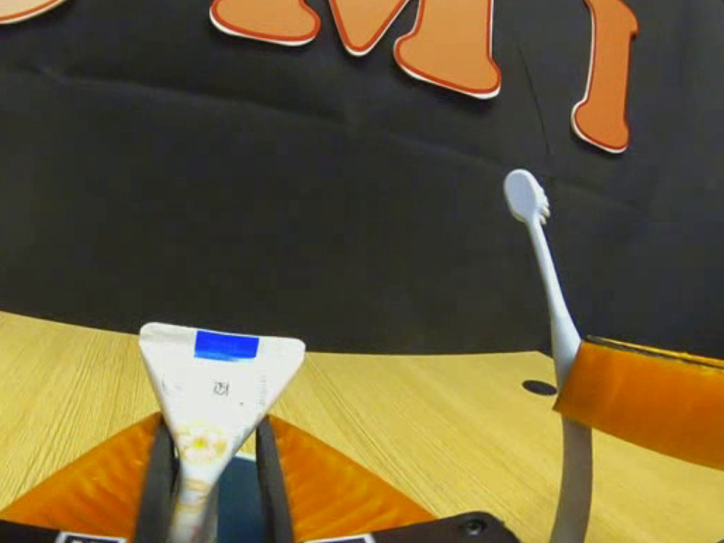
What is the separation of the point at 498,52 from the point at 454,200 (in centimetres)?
25.6

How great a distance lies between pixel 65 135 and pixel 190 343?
438mm

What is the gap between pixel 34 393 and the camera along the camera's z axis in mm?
341

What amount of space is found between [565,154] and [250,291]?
0.56 m

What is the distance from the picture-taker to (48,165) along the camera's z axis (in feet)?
1.37

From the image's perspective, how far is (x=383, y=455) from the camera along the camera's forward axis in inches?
16.47

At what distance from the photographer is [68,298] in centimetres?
48.0

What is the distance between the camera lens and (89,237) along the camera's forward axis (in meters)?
0.47

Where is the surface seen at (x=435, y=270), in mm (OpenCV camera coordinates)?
(109, 1, 663)

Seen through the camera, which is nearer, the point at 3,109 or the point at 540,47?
the point at 3,109

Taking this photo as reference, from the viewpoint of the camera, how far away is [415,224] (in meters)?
0.62

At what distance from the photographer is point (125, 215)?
474 millimetres

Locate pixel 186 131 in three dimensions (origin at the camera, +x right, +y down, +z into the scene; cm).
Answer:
(-19.8, -18.5, 46.7)

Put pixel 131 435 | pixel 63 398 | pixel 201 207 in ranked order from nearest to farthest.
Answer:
pixel 131 435
pixel 63 398
pixel 201 207

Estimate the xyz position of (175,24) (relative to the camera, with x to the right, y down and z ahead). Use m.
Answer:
(-0.198, -0.329, 0.417)

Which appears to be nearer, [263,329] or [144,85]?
[144,85]

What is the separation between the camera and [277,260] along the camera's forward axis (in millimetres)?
565

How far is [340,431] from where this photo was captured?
446 mm

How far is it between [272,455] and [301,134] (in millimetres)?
478

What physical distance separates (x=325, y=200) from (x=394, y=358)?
293mm

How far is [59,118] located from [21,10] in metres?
0.18

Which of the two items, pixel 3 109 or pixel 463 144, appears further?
pixel 463 144

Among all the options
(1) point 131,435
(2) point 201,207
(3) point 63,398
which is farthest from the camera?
(2) point 201,207
